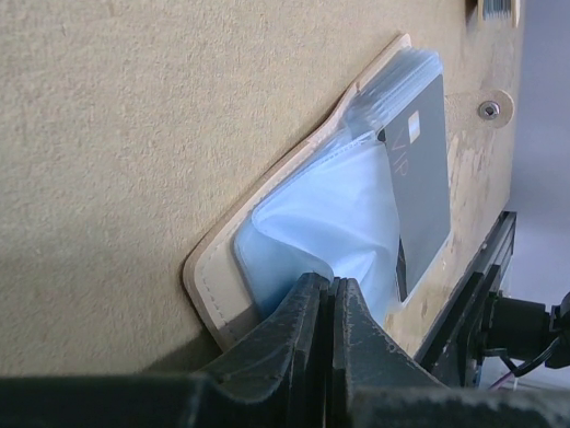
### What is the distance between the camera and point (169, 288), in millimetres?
109 millimetres

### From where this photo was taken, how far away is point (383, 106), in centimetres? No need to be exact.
17 centimetres

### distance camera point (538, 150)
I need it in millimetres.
677 millimetres

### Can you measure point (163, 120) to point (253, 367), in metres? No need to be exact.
0.05 metres

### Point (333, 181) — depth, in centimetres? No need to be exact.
15 centimetres

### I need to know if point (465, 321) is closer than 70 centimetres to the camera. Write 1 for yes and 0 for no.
1

